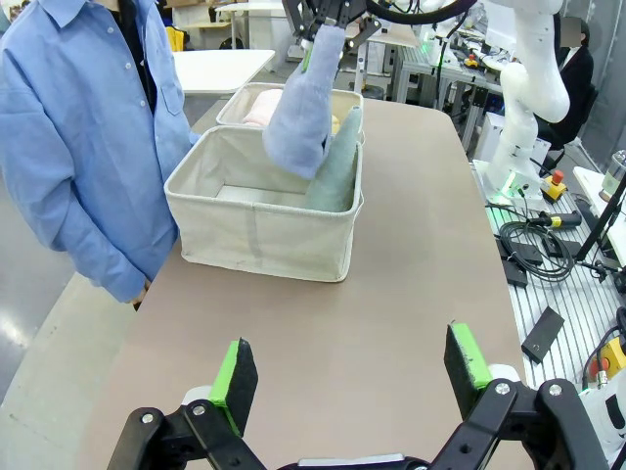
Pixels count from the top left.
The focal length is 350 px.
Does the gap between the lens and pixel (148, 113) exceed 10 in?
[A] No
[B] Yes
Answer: B
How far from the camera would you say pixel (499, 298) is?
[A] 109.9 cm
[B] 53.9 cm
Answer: B
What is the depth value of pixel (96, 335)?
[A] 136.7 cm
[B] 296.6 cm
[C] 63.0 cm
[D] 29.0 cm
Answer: A
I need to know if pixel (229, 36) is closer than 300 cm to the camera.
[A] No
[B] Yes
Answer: A
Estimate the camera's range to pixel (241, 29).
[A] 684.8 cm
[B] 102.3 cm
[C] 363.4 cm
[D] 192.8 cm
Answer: C
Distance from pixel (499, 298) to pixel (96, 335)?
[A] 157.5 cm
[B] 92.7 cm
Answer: A
